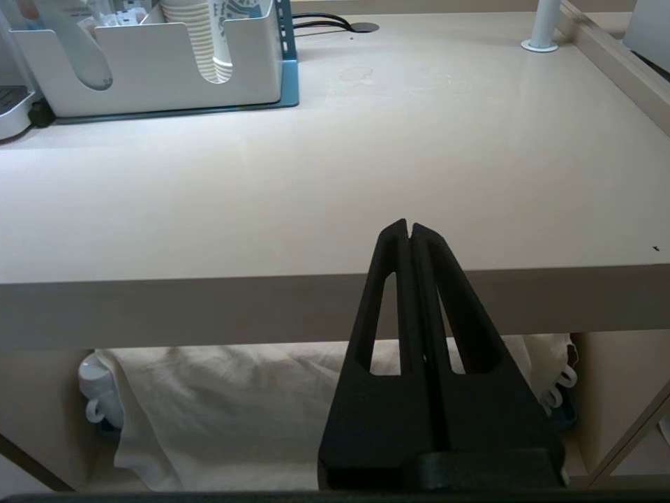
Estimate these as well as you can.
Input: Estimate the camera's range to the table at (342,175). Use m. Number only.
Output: 0.460
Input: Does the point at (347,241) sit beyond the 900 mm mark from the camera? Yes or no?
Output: no
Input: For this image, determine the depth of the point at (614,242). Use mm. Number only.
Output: 364
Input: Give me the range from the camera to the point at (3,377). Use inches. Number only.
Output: 23.0
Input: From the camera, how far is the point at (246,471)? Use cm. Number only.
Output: 73.4
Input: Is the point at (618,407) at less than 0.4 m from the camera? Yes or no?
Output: no
